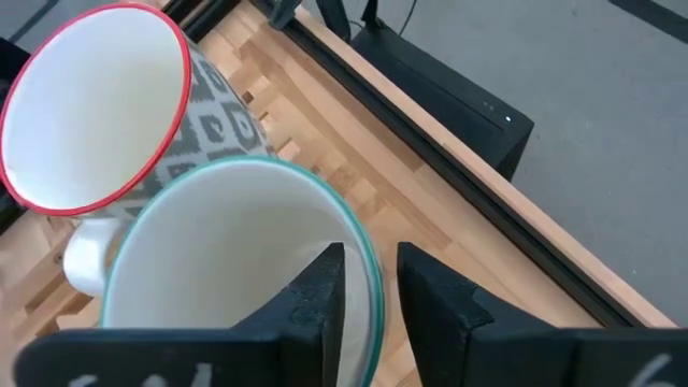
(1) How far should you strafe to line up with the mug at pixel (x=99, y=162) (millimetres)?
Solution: left by 101
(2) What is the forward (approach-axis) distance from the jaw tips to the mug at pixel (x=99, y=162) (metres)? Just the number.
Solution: 0.028
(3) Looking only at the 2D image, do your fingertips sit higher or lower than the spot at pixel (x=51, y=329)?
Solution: higher
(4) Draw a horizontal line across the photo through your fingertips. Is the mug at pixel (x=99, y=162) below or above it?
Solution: above
